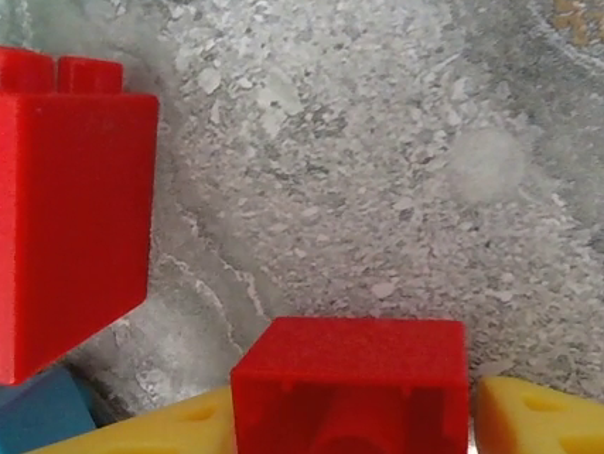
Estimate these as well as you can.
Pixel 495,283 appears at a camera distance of 88mm.
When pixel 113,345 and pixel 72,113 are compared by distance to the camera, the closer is pixel 72,113.
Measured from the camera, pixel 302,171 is 93mm away.
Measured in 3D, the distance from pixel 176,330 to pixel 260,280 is 20mm.
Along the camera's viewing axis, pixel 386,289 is 94mm out.
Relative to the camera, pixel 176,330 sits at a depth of 106mm.
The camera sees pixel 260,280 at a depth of 100mm.
